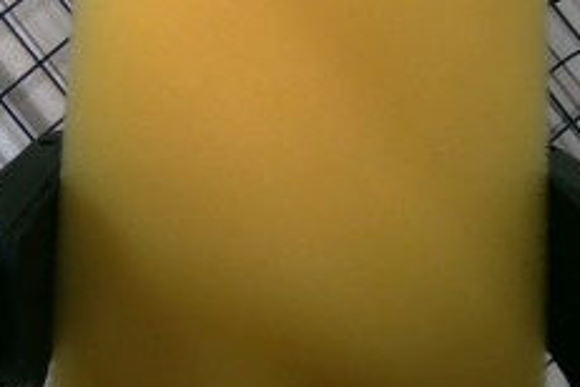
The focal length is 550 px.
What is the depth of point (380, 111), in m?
0.07
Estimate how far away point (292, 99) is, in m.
0.07
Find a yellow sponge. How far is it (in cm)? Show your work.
Location: (302, 212)
Edges: (67, 128), (544, 133)
Size in the image = sqrt((544 - 67)^2 + (133 - 128)^2) = 477 px
Actual size: about 6.5 cm
Depth = focal length * actual size / size in the image = 550 * 6.5 / 477 = 7.5 cm
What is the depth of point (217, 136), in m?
0.07
